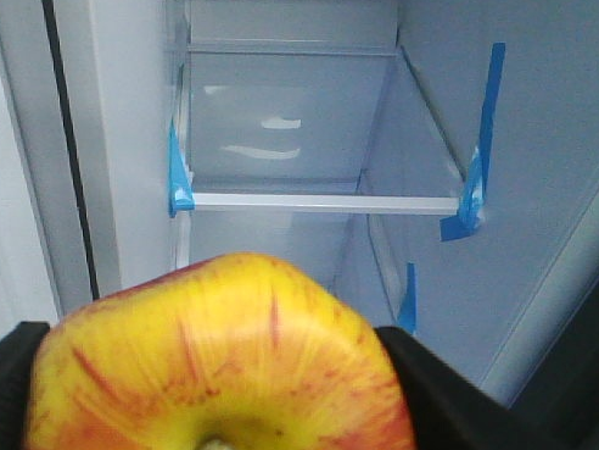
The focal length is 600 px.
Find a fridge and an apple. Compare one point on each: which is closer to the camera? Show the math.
Fridge: at (65, 123), depth ≈ 30.5 cm
Apple: at (217, 395), depth ≈ 8.7 cm
Compare the depths: 8.7 < 30.5
Answer: apple
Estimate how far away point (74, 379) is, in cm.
9.0
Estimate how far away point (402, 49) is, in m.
0.827
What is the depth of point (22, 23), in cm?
26.0
